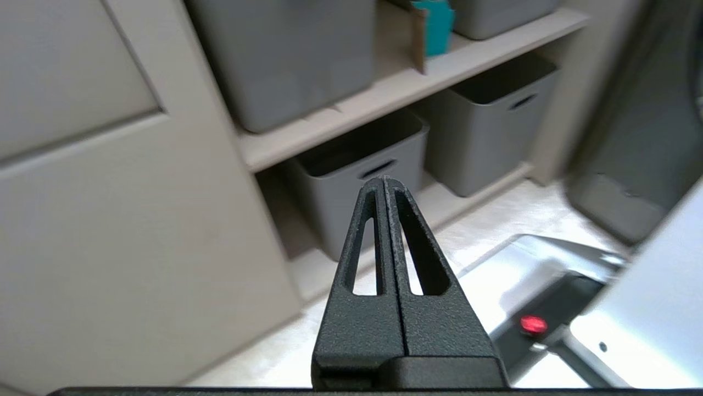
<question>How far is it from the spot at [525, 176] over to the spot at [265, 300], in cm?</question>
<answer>Somewhere around 78.3 cm.</answer>
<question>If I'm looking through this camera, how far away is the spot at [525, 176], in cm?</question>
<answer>Close to 102.6 cm.</answer>
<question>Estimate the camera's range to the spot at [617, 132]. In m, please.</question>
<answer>It's roughly 0.757 m from the lens.</answer>
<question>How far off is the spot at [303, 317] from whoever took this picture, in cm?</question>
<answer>Estimated at 81.2 cm.</answer>
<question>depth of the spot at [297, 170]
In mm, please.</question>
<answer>Close to 664 mm.</answer>
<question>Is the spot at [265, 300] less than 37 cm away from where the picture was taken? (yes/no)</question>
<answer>No.</answer>
